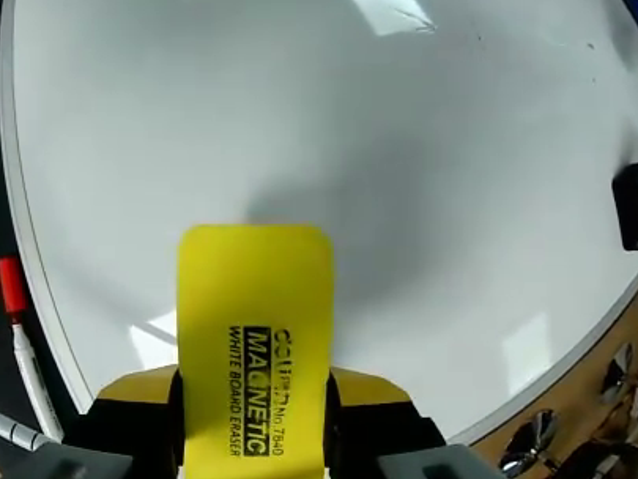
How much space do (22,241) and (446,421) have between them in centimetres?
30.9

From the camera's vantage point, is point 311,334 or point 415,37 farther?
point 415,37

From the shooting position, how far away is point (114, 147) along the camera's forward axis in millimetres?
163

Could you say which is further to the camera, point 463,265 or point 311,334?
point 463,265

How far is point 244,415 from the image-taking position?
0.281ft

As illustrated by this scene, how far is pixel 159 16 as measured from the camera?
6.60 inches

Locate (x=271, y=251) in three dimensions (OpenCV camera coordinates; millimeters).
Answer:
(-14, 3, 97)

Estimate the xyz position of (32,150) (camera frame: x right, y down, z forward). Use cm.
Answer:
(-18.7, -6.0, 15.3)

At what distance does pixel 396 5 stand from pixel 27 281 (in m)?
0.322

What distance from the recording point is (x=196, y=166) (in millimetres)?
170

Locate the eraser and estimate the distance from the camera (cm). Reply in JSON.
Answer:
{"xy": [254, 363], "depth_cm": 8.9}

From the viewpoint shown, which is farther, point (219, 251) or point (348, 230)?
point (348, 230)

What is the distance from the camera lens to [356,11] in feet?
0.614

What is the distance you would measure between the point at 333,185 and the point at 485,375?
0.544 feet

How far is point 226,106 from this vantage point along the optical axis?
0.569 feet

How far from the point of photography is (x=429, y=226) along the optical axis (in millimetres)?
189

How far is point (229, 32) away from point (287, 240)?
157 mm

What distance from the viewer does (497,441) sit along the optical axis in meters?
0.205
